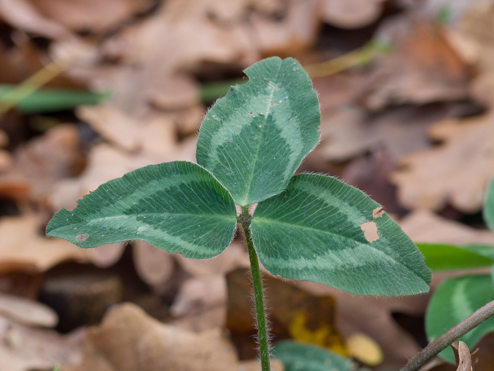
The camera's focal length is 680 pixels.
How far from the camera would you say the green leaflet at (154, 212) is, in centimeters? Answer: 13 centimeters.
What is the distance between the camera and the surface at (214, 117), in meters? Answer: 0.13 meters.
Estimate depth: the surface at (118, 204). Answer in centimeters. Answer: 13 centimeters.
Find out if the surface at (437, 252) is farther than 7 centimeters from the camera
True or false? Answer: True.
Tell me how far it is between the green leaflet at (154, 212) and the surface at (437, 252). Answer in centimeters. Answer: 7 centimeters.
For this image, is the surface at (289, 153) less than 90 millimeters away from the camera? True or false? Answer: False.
